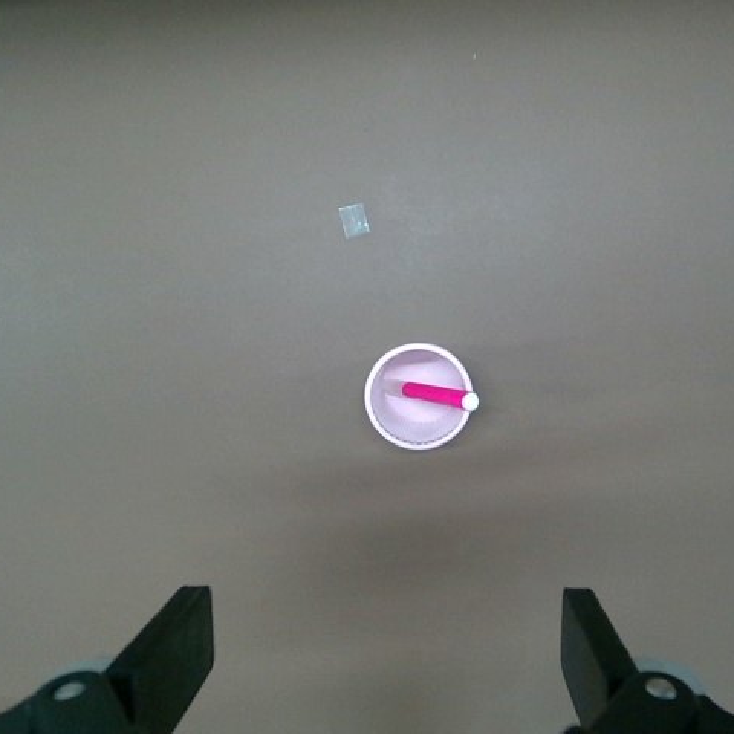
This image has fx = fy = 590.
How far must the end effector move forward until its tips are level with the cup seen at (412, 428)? Looks like 391 mm.
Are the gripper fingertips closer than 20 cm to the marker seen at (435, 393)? no
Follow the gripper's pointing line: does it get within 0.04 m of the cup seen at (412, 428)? yes
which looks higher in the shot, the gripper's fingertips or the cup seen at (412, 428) The cup seen at (412, 428) is higher in the shot.
